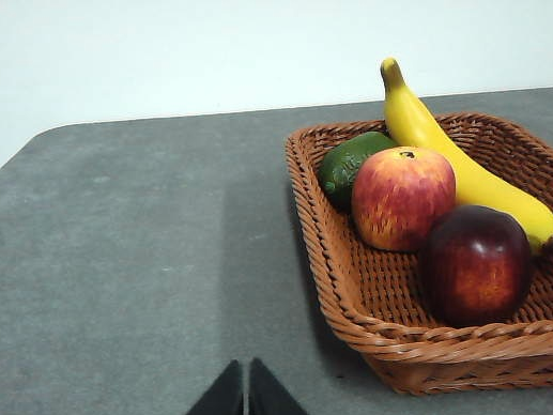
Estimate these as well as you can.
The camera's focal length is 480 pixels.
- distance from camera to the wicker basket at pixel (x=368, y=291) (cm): 31.7
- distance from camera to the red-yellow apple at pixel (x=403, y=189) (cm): 31.6
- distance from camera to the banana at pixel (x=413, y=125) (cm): 39.1
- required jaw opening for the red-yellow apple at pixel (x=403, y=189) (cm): 6.7
